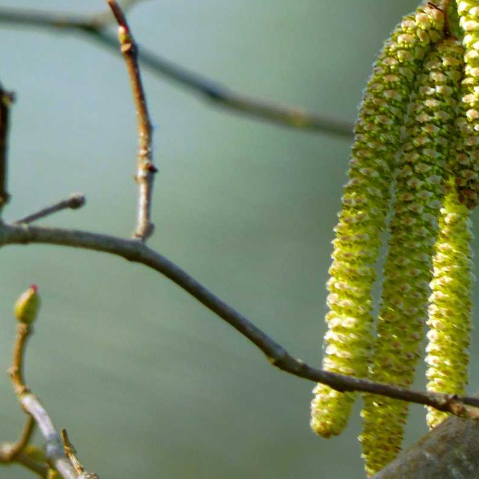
How long is the young catkin at (412, 248), measured along its longest visible side? -> About 5.9 cm.
How long is the yellow-green catkin at (367, 213), measured along its longest visible side? -> About 5.9 cm.
To grasp the yellow-green catkin at (367, 213), what opening width is needed? -> Around 0.6 cm, I'd say.
